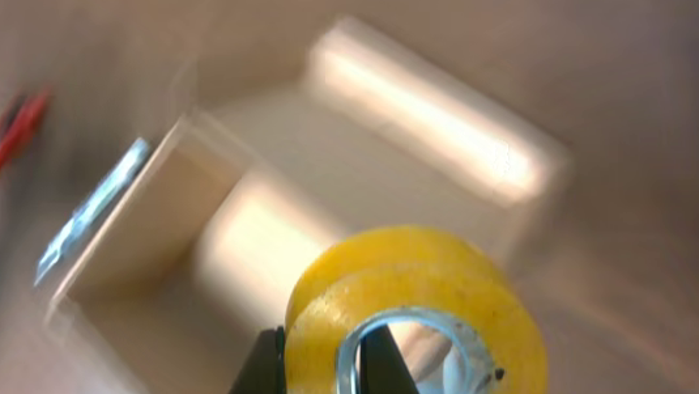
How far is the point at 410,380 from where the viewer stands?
0.068 metres

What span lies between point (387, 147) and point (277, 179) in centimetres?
11.8

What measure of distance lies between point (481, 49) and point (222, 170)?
21.3 cm

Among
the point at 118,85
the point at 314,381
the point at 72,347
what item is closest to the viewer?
the point at 314,381

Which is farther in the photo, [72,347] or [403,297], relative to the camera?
[72,347]

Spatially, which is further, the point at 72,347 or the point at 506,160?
the point at 72,347

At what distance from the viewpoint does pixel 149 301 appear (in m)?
0.321

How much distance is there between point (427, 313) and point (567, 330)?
24.8cm

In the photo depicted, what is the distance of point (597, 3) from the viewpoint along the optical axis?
314mm

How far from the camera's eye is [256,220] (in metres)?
0.332

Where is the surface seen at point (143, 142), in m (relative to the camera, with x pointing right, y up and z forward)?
(-0.183, 0.049, 0.363)

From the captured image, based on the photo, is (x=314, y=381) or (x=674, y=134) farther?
(x=674, y=134)

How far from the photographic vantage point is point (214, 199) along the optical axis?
1.072ft

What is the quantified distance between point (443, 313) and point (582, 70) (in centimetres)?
29.2

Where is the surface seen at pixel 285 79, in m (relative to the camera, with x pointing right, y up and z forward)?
(-0.053, 0.097, 0.348)

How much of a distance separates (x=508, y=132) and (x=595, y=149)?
0.057 m

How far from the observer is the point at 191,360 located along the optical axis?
29.2cm

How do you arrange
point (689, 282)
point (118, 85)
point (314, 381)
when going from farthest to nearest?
1. point (118, 85)
2. point (689, 282)
3. point (314, 381)

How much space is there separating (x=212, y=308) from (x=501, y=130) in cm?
25.4

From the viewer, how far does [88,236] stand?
0.358 m

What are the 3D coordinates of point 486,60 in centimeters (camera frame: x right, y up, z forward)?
(10.1, 10.0, 32.1)

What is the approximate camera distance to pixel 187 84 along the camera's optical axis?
365mm

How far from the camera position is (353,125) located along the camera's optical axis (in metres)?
0.331
